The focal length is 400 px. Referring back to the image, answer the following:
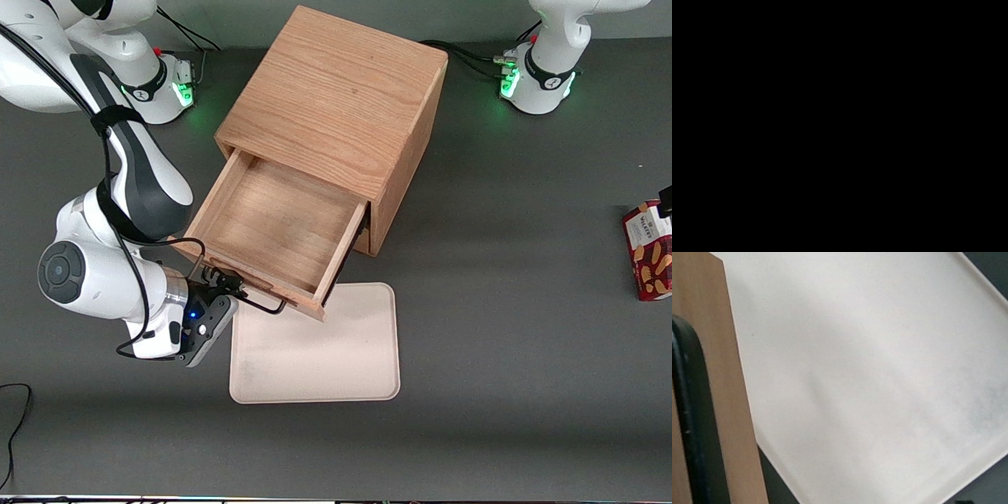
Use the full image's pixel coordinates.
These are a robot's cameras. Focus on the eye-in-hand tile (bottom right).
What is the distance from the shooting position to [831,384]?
0.40m

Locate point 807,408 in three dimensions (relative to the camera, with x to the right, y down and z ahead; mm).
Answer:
(-32, 31, 407)

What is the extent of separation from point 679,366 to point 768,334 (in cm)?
29.5

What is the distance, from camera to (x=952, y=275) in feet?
1.22

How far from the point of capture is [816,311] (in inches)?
16.07

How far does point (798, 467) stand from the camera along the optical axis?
0.41 m

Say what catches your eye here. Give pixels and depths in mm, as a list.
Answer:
- handle (696, 432): 126 mm

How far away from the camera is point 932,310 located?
37.7 centimetres

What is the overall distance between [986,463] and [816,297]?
9.02 inches

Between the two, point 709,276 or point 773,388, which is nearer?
point 709,276

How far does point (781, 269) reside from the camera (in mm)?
420

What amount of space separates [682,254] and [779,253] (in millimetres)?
212

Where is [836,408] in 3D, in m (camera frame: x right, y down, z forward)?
(-0.003, 0.030, 0.399)

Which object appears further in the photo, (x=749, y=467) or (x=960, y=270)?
(x=960, y=270)

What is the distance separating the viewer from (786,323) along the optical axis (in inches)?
16.37

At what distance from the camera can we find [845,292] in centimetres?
40.1

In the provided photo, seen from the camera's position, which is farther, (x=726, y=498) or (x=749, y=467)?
(x=749, y=467)

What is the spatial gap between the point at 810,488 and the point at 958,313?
0.731 feet
